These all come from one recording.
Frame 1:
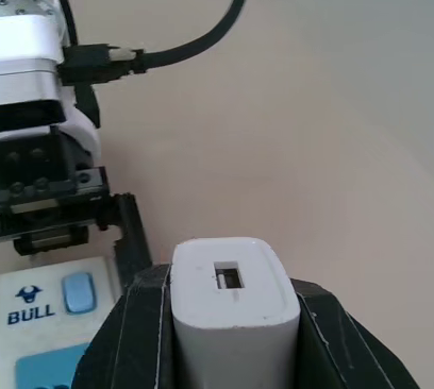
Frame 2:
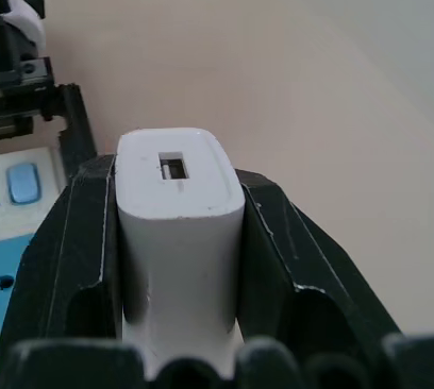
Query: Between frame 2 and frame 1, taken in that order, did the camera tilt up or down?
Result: up
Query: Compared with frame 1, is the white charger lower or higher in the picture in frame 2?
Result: higher
